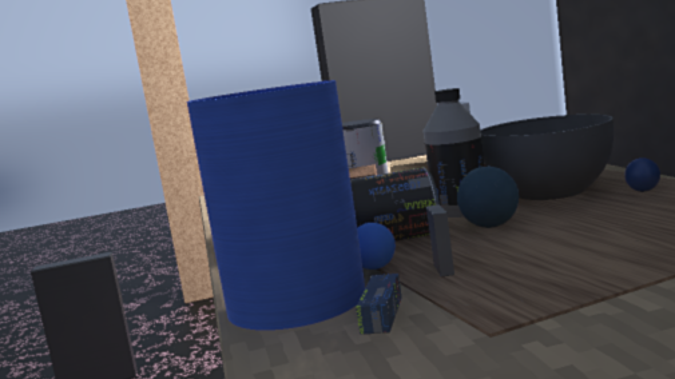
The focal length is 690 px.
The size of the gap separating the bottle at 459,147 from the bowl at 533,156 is 0.007 m.
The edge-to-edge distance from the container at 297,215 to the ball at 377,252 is 0.007 m.
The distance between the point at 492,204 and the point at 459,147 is 0.108 m.
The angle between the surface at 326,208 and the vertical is 0°.
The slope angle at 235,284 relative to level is 89°.
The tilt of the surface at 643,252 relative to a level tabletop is 0°.
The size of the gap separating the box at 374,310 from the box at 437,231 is 0.049 m.
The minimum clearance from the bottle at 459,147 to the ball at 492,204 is 0.030 m.
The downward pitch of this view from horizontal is 10°.
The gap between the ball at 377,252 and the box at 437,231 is 0.037 m.
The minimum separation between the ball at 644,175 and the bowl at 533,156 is 0.023 m.
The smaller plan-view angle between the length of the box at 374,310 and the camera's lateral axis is 77°.
